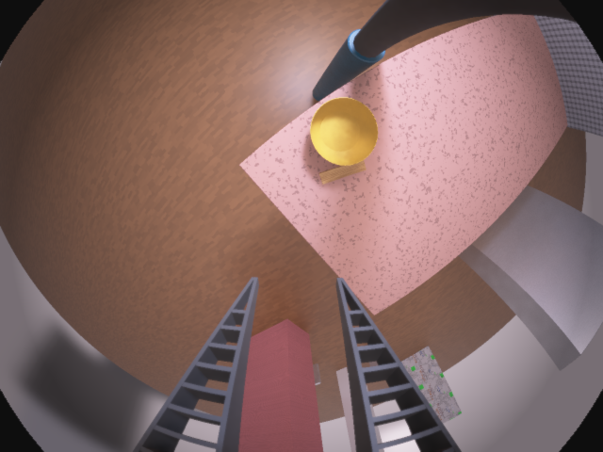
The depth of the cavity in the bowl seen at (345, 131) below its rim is 4.3 cm.
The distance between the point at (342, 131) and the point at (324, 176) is 11.0 cm.
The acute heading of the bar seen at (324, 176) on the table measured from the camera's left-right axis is 20°.
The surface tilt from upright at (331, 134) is 90°.
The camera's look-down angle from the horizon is 65°.
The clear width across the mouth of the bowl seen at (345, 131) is 13.9 cm.
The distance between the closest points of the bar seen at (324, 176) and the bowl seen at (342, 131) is 2.0 cm.
